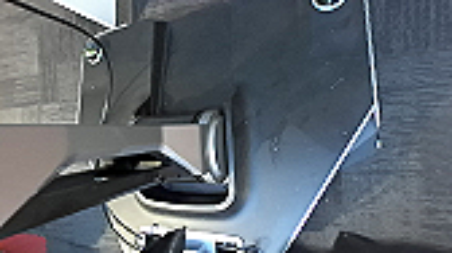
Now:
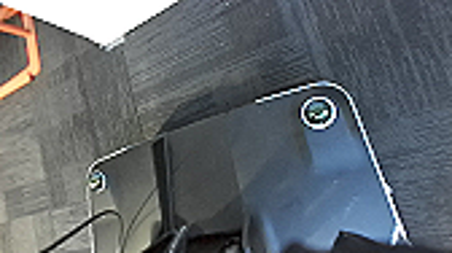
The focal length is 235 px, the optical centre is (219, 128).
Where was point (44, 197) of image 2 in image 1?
[35, 92]
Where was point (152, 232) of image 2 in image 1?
[137, 106]
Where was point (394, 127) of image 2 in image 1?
[394, 64]
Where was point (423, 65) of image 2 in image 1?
[442, 4]
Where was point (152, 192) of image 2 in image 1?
[144, 68]
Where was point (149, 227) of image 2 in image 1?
[135, 101]
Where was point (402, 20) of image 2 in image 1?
out of view
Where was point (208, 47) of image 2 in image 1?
out of view
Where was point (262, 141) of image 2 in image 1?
[265, 21]
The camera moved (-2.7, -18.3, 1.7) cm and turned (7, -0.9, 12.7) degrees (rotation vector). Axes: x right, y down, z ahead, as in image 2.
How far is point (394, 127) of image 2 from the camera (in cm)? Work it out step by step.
Same point in image 1: (394, 64)
Lens distortion: small
Without the rotation = (394, 64) rotated by (-7, 0.9, -12.7) degrees = (379, 57)
Parallax in y = 57 - 127 = -70 px
Pixels from centre = 57 - 128 = -71 px
Depth = (focal length * move down - pixels from centre * move ahead) / parallax = (235 * (-18.3) - (-71) * 1.7) / (-70) = (-4300.5 - (-120.7)) / (-70) = -4179.8 / (-70) = 59.7 cm
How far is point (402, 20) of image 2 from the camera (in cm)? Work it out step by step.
Same point in image 1: out of view, so can't triangulate
Depth by eye: about 57.9 cm
